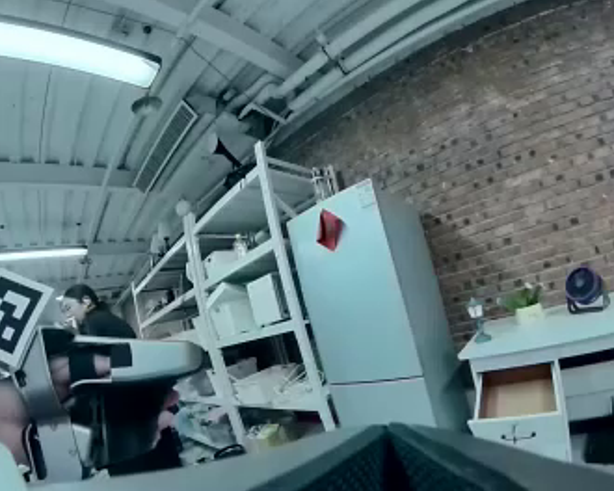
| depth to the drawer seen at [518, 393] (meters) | 0.77 |
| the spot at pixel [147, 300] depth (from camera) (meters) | 3.44 |
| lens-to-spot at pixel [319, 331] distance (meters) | 1.31 |
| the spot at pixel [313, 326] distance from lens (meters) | 1.34 |
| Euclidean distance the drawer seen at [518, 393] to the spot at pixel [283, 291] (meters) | 1.23 |
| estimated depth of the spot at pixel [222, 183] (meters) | 2.93 |
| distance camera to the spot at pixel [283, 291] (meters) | 1.53 |
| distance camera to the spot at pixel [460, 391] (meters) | 1.22 |
